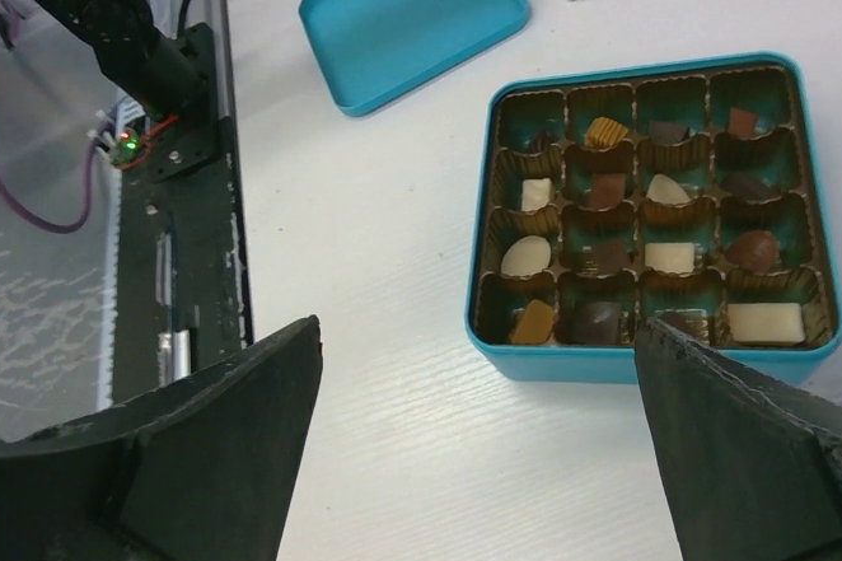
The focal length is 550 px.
Q1. Which horizontal direction in the frame leads the teal box at (x=688, y=93) to the lid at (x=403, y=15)?
A1. Left.

Q2. Relative to where the lid is, is the teal box at (x=688, y=93) closer to the lens or farther from it?
A2. Closer.

